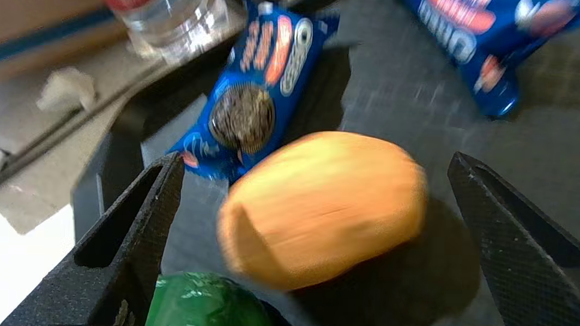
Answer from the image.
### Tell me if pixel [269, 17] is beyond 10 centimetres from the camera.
Yes.

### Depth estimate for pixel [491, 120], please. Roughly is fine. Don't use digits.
Eighteen centimetres.

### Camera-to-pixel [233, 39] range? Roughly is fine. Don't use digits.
Twenty-six centimetres.

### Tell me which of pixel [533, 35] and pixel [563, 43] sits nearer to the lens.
Pixel [533, 35].

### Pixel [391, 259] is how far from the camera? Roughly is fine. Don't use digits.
Seventeen centimetres.

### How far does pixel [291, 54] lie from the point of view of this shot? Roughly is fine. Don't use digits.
Twenty centimetres.

